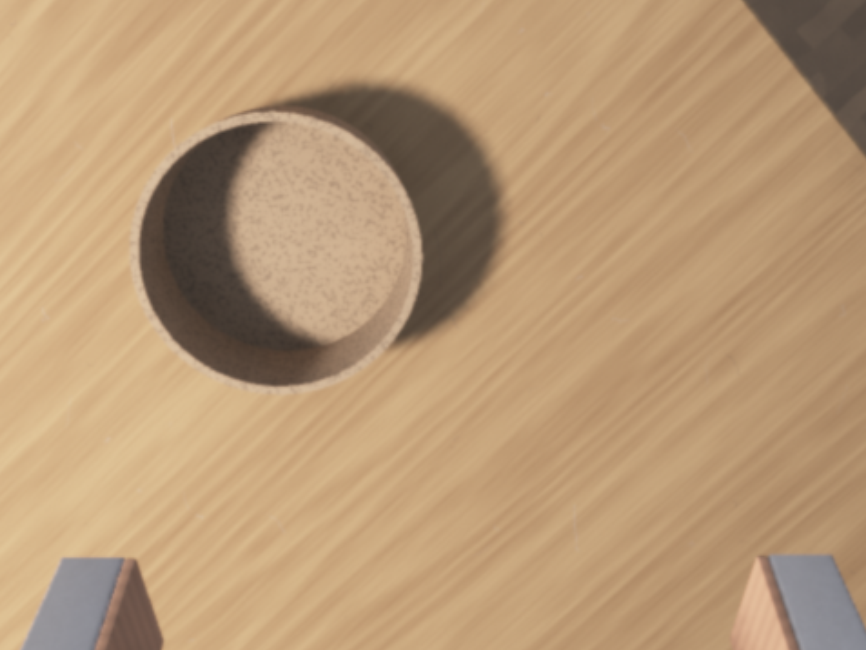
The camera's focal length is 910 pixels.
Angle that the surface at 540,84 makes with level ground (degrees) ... 0°
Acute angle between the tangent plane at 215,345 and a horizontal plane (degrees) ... 90°
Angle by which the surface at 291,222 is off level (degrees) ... 0°
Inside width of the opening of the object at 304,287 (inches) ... 3.7 in
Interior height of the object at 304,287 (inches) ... 1.6 in
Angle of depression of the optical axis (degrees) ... 73°
